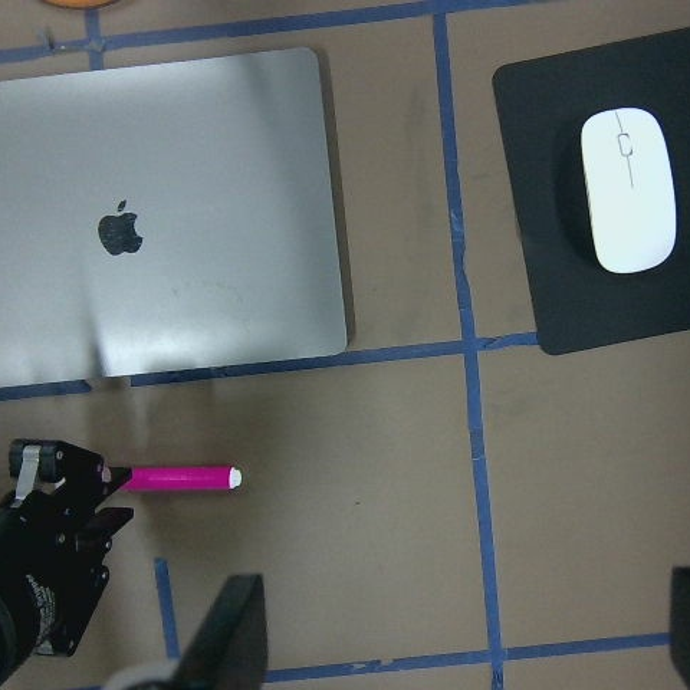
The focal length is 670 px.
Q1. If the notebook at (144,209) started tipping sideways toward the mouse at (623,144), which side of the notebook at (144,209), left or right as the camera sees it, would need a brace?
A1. right

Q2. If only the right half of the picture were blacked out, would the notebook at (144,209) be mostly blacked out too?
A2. no

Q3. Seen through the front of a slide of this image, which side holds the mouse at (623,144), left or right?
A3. right

